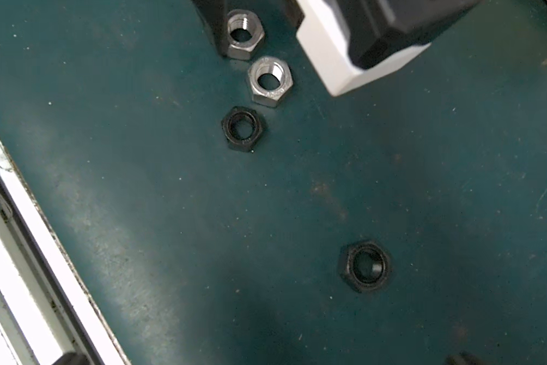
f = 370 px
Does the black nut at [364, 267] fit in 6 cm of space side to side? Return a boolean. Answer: True
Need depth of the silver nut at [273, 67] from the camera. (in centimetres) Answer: 22 cm
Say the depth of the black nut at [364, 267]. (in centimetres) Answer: 20 cm
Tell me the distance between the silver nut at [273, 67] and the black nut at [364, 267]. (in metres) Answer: 0.12 m
